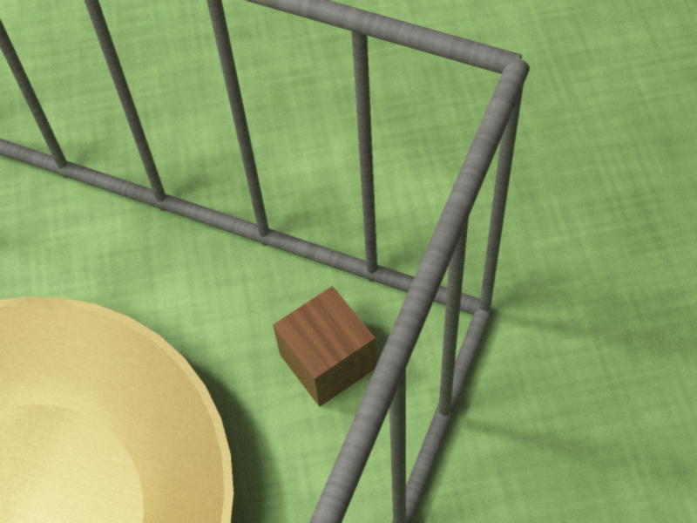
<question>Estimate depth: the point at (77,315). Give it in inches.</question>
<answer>~16.3 inches</answer>
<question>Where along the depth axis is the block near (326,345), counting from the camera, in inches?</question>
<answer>~15.7 inches</answer>
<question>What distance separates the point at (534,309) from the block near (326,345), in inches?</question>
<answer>~3.4 inches</answer>
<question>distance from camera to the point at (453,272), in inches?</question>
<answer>~12.2 inches</answer>
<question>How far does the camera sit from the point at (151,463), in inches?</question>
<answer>~15.8 inches</answer>
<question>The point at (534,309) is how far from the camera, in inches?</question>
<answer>~17.0 inches</answer>
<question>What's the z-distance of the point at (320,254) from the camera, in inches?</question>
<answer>~17.3 inches</answer>
